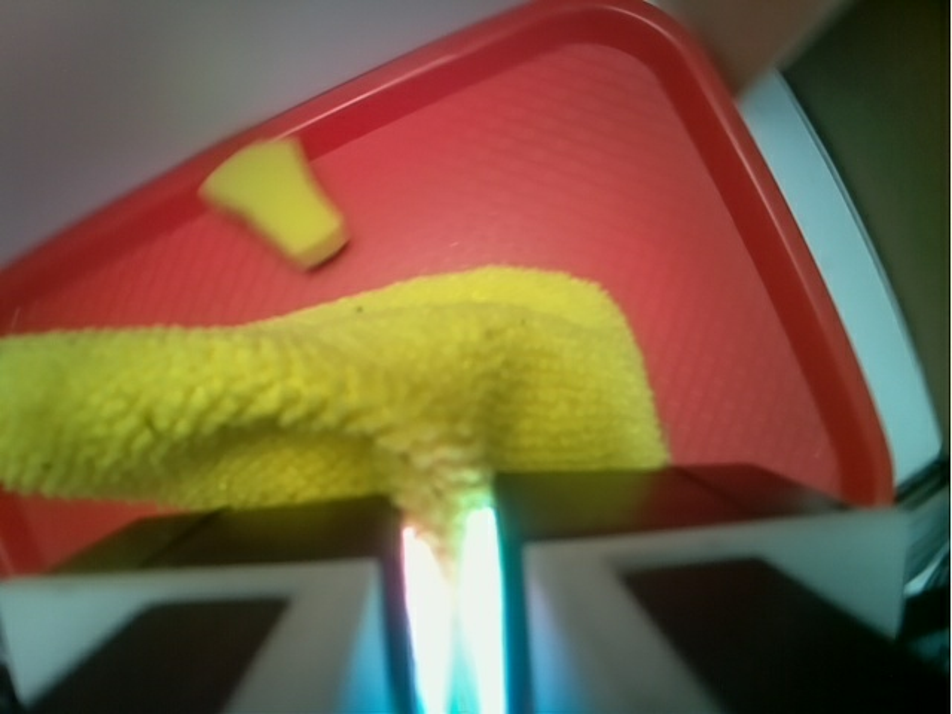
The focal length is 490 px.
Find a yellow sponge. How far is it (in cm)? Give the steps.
Location: (265, 185)
Opposite edges: (231, 158), (345, 236)
Span in pixels = sqrt((345 - 231)**2 + (236 - 158)**2) = 138 px
Physical span ~ 6.3 cm
Distance = focal length * physical span / span in pixels = 490 * 6.3 / 138 = 22.4 cm
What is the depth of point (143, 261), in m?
0.24
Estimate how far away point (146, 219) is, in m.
0.24
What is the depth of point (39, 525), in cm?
23.7
